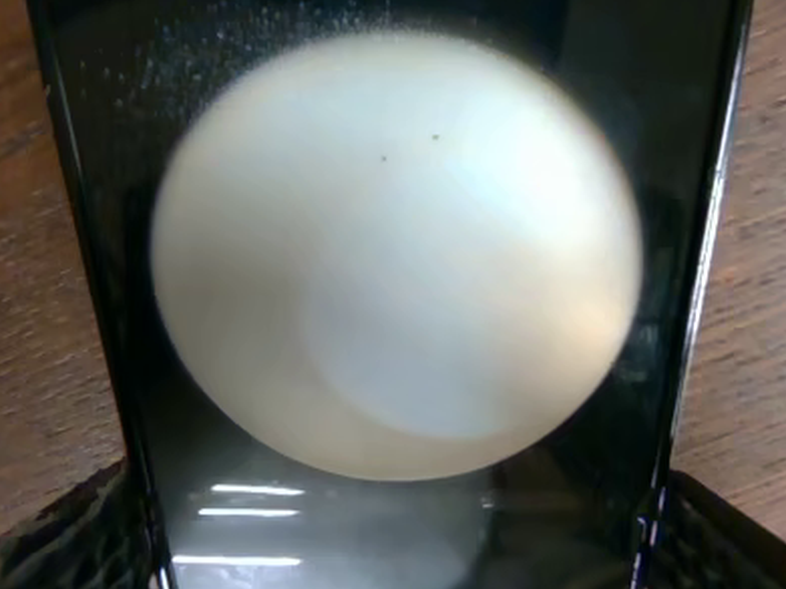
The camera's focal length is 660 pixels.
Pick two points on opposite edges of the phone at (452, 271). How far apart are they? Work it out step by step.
Real size ≈ 7.4 cm
Opposite edges: (87, 271), (704, 271)
Size in the image = 704 - 87 = 617 px
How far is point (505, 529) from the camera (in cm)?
9.0
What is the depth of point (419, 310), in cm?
7.4
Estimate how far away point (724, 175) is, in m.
0.077
